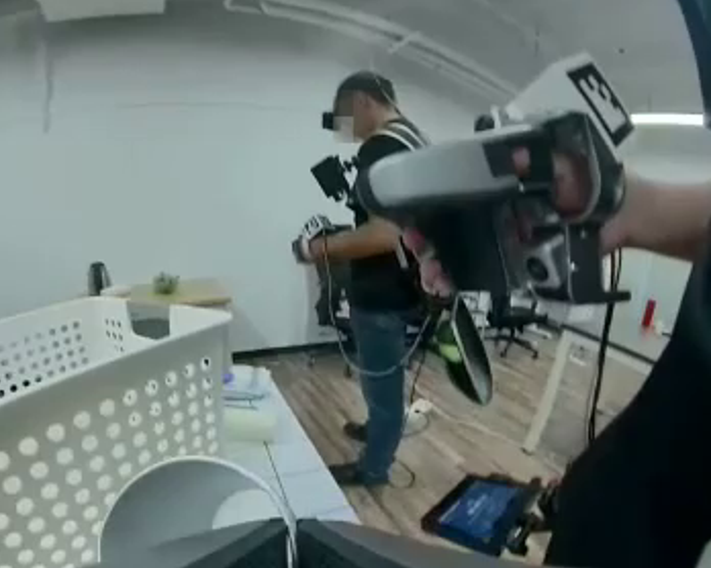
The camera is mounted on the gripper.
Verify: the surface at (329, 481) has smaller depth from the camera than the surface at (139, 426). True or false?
false
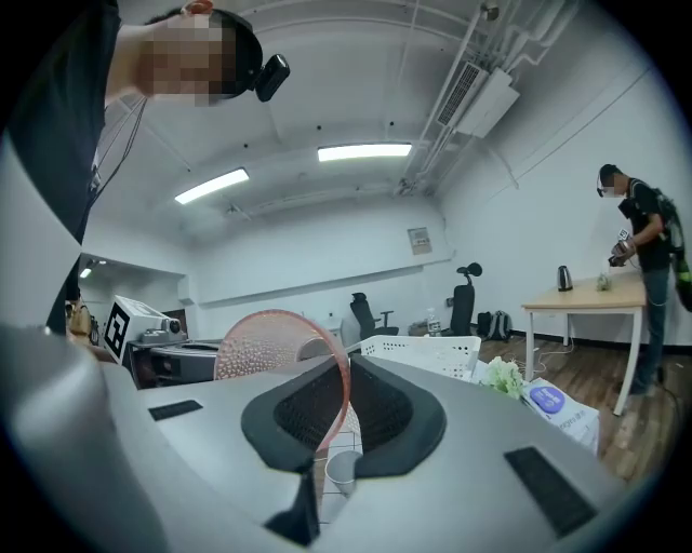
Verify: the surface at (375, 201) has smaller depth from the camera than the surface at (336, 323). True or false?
false
